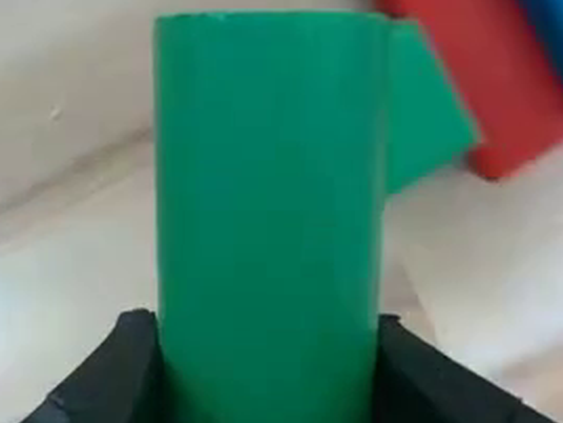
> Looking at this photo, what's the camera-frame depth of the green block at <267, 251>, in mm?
Depth: 78 mm.
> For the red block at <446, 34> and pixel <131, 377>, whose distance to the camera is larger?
The red block at <446, 34> is further away.
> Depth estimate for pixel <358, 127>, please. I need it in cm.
8.0 cm, roughly.
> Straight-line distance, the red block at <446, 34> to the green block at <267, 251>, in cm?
It's about 9.4 cm.
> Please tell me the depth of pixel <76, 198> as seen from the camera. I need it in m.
Close to 0.172 m.
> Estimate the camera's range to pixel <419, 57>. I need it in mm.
I'd say 141 mm.
